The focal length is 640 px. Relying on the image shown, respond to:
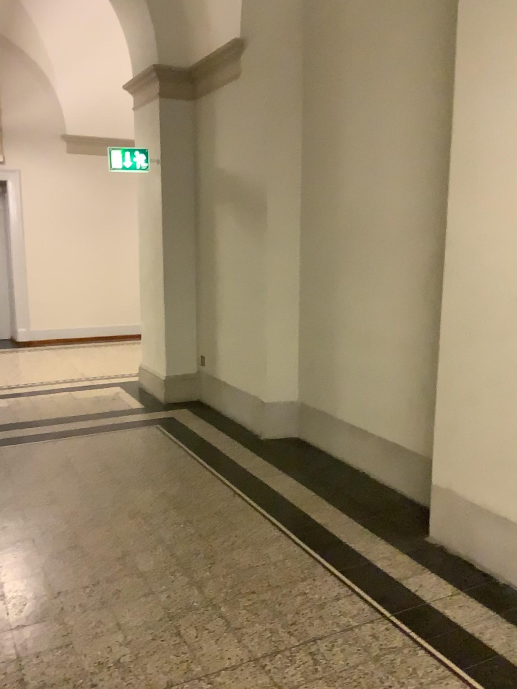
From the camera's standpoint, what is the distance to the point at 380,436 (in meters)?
4.12

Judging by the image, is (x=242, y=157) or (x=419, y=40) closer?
(x=419, y=40)

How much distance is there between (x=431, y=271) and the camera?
3630 mm

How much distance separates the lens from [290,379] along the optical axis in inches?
196

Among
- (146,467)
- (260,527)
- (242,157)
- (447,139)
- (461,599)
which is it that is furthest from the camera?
(242,157)

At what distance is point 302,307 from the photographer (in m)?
4.87

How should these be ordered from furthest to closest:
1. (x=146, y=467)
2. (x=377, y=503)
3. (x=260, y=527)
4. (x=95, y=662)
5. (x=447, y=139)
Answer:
(x=146, y=467) > (x=377, y=503) > (x=260, y=527) > (x=447, y=139) > (x=95, y=662)

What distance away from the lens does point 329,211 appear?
4.46 metres

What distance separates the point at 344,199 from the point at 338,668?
291 cm

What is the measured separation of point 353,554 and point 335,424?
1485 mm

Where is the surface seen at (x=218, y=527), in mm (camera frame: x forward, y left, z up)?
(3487, 219, -999)

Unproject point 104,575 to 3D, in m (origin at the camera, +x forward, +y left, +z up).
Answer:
(2.96, 0.72, -1.07)

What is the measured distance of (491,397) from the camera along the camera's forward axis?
9.69 feet

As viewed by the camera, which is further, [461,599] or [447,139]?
[447,139]

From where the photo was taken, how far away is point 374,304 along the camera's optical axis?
4.09 metres

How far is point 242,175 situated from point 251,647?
11.1 feet

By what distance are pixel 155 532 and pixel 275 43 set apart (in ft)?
11.2

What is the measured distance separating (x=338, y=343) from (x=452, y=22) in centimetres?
208

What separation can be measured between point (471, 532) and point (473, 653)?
755 millimetres

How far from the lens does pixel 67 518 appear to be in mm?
3554

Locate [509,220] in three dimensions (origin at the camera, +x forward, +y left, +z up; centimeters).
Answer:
(275, -108, 53)

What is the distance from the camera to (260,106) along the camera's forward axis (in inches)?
183

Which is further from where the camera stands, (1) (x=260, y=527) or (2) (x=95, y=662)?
(1) (x=260, y=527)
